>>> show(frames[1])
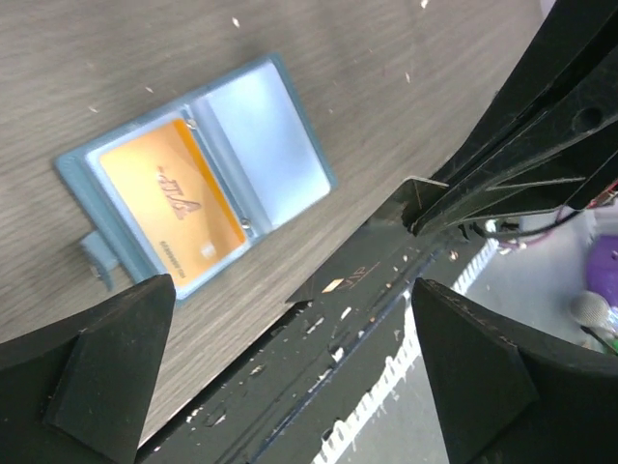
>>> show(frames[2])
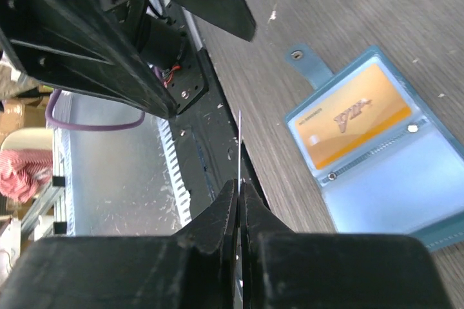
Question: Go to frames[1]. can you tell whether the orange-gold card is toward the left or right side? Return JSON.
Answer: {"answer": "left"}

